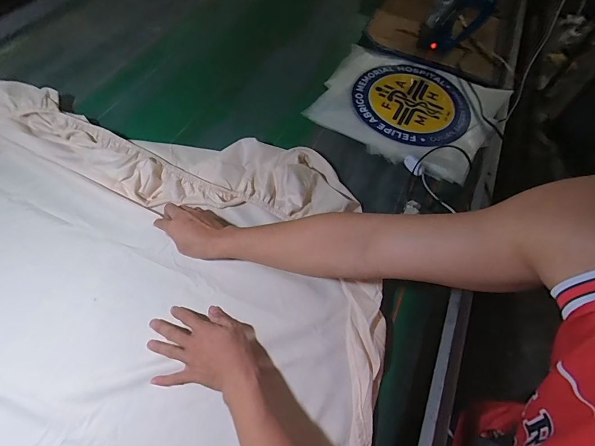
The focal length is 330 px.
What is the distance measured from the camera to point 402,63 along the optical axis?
3.089 feet

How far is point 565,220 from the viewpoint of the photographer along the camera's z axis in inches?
10.62

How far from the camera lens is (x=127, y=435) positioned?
0.453 m

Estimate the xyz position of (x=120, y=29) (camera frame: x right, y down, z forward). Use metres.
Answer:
(-0.463, -0.507, 0.874)

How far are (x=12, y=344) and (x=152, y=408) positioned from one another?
23.8cm

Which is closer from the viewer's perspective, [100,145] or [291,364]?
[291,364]

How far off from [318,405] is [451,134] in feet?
2.195

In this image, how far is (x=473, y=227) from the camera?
330 millimetres

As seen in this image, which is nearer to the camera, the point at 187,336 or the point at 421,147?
the point at 187,336

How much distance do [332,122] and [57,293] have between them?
0.646 meters

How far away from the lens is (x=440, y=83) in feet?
3.006

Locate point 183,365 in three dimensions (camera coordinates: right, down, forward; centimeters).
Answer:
(-16.8, 21.0, 49.2)

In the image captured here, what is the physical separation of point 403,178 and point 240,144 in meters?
0.354

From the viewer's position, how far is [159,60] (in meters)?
0.833

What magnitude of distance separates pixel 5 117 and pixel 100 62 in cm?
28.7

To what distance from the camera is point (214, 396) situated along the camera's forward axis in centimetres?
48.7

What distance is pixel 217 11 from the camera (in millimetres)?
1388

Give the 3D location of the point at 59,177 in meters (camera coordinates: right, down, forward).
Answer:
(-0.458, -0.088, 0.642)

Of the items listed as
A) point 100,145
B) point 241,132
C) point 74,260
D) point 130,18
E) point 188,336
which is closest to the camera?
point 188,336

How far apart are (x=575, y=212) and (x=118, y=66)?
0.963m

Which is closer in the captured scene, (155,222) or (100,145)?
(155,222)

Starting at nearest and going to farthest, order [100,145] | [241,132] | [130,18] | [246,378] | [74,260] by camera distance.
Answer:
1. [246,378]
2. [74,260]
3. [100,145]
4. [241,132]
5. [130,18]

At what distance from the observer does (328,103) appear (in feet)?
2.659
